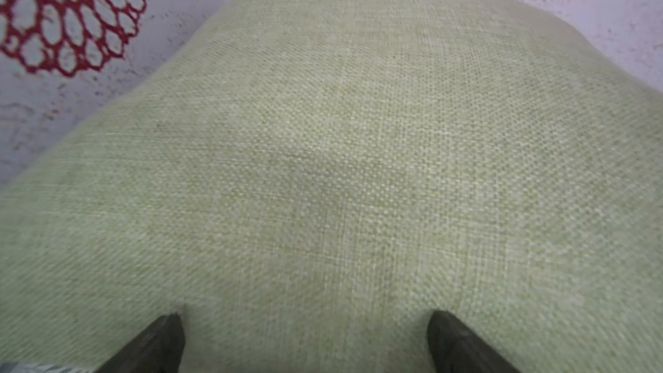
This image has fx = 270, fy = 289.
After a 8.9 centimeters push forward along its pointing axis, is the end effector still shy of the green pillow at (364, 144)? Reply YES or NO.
NO.
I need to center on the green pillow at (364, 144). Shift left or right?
Right, no doubt.
